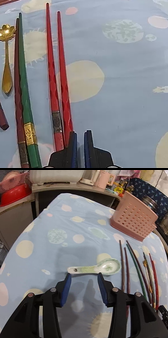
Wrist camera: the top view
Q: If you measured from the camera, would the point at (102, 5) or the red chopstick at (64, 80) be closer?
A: The red chopstick at (64, 80).
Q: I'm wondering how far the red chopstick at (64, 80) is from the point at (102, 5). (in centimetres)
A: 15.1 cm.
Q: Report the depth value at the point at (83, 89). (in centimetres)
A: 16.2 cm.
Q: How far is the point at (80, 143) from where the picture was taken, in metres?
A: 0.131 m.
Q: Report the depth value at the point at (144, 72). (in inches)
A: 6.6 in.
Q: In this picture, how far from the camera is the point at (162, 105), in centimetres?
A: 14.4 cm.
